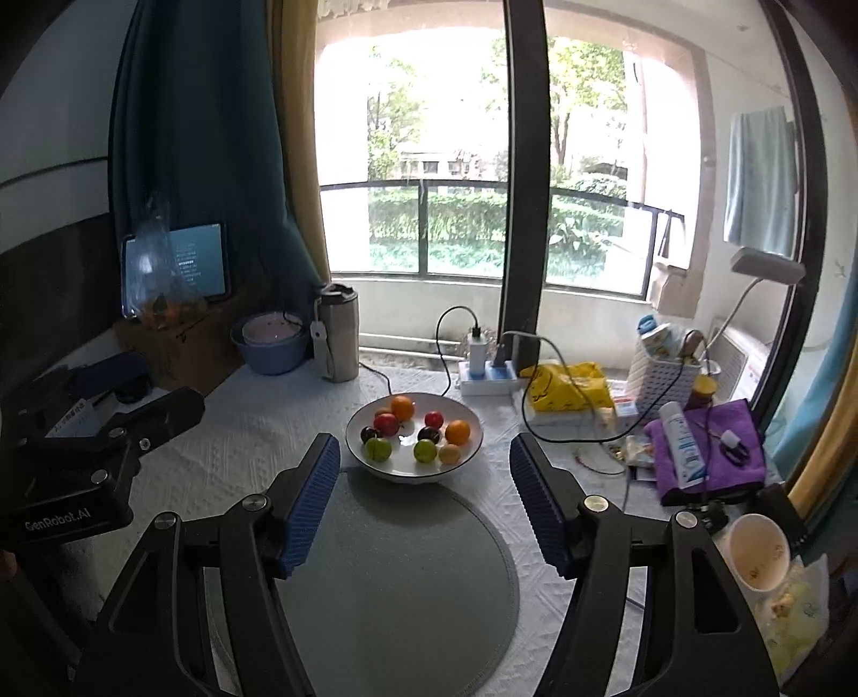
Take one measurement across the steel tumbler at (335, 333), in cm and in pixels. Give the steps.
Real span ≈ 8.4 cm
Endpoints: (309, 333), (359, 333)
Apparent span = 359 − 309 = 50 px
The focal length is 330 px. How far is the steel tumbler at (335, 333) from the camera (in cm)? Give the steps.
Depth = focal length × real span ÷ apparent span = 330 × 8.4 ÷ 50 = 55.4 cm
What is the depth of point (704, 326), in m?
1.621
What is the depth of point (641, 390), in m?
0.423
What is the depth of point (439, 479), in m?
0.353
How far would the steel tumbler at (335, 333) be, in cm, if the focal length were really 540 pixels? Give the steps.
Depth = focal length × real span ÷ apparent span = 540 × 8.4 ÷ 50 = 90.7 cm
